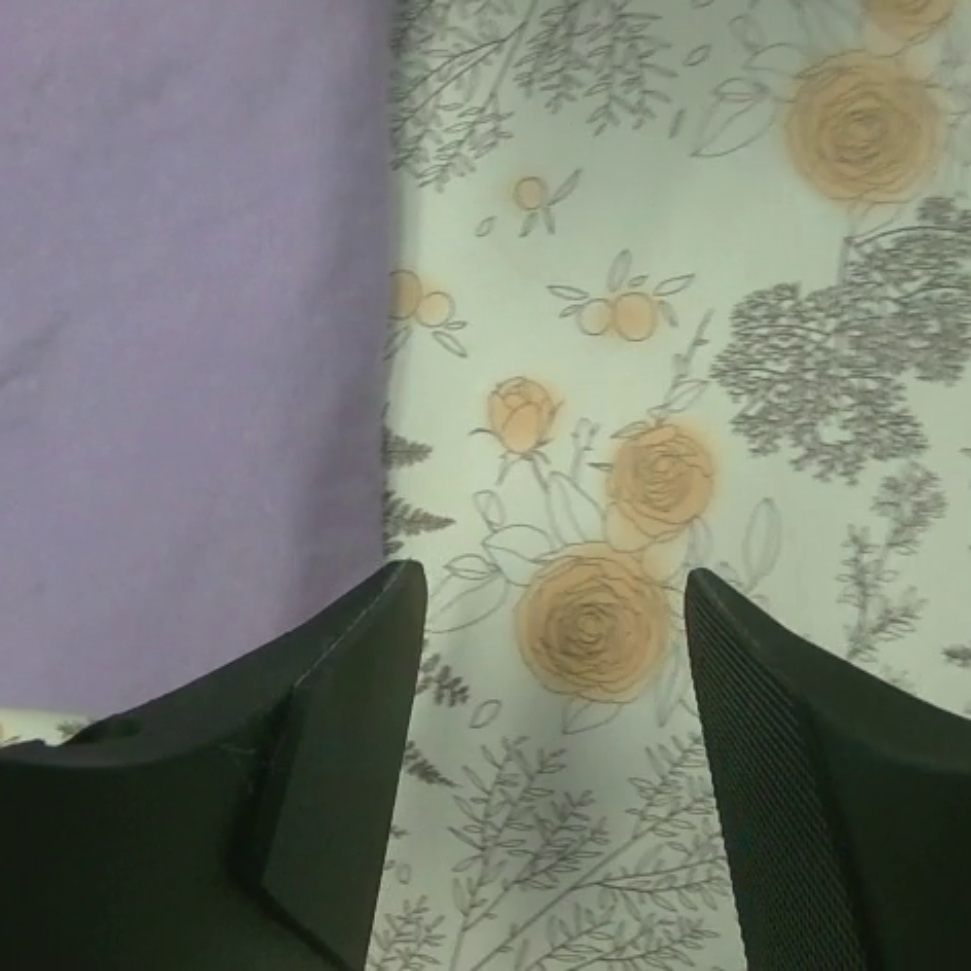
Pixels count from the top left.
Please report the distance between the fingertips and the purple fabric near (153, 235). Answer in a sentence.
The purple fabric sits 145 mm from the gripper's fingertips.
